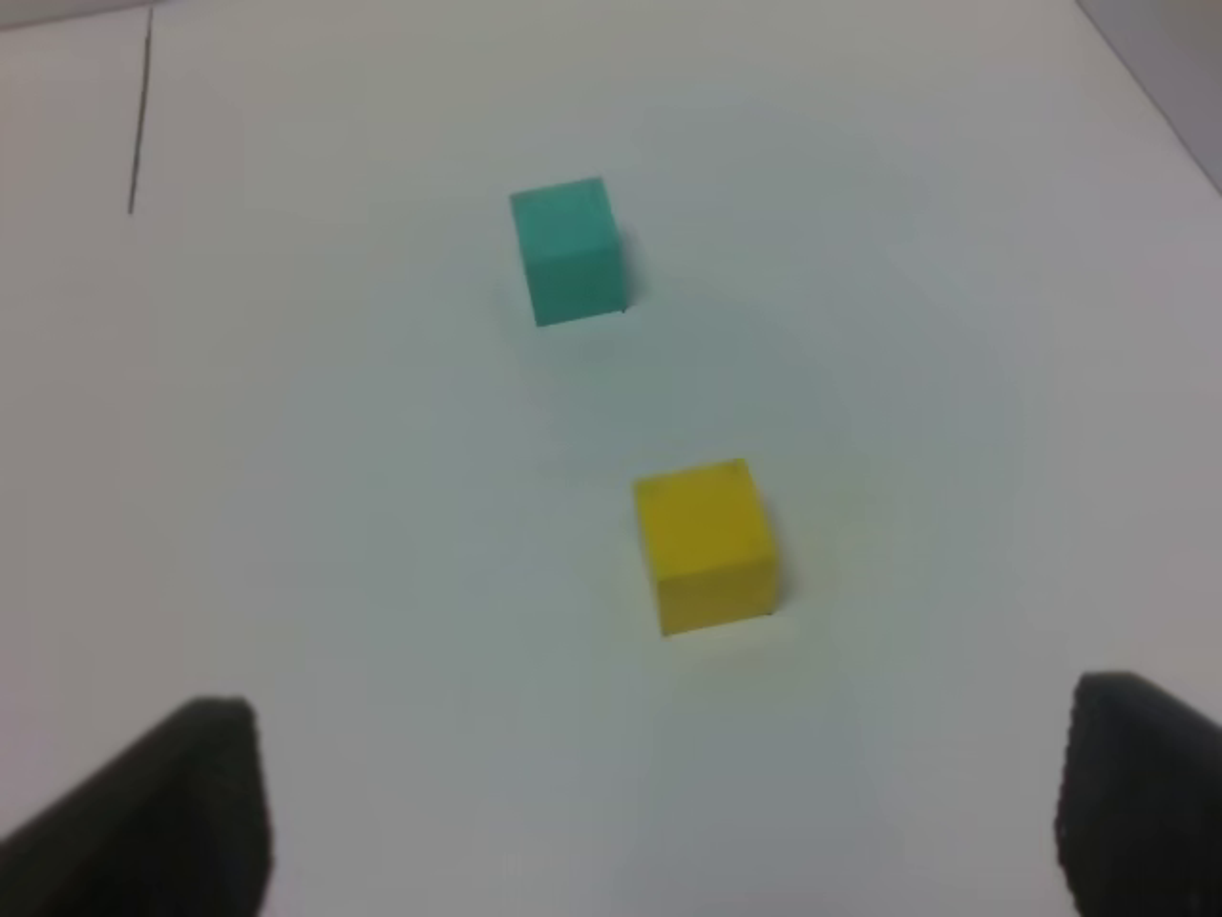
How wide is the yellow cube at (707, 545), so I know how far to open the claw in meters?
Roughly 0.041 m
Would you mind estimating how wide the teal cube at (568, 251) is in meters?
Roughly 0.040 m
